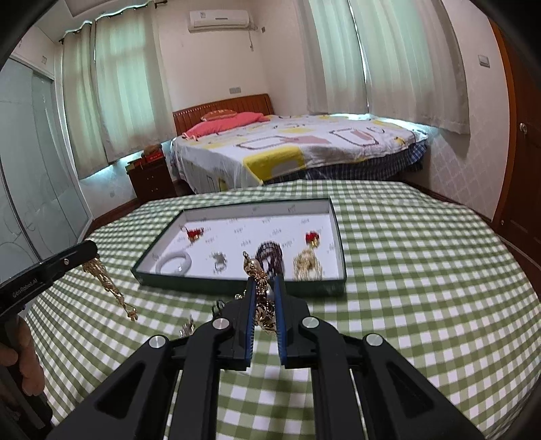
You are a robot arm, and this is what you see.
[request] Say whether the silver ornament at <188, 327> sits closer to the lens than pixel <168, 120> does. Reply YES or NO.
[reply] YES.
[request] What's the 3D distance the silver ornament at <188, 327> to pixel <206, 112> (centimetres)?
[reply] 266.3
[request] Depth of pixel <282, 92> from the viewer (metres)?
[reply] 2.285
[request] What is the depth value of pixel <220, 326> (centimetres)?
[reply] 7.5
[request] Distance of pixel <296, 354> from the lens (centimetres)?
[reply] 6.4
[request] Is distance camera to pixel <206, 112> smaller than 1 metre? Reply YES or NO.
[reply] NO.
